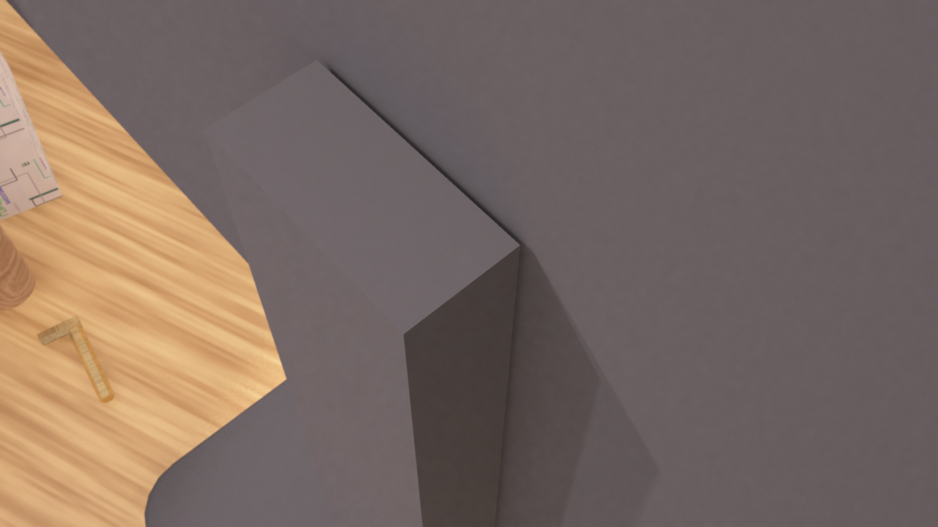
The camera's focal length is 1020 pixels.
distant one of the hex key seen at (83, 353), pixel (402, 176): the hex key seen at (83, 353)
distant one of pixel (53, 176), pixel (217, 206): pixel (53, 176)
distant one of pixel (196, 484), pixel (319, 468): pixel (196, 484)
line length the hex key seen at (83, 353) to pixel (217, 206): 16.6 centimetres
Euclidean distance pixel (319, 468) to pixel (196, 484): 13.3 centimetres
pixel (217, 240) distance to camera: 50.3 centimetres
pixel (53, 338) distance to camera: 46.9 centimetres
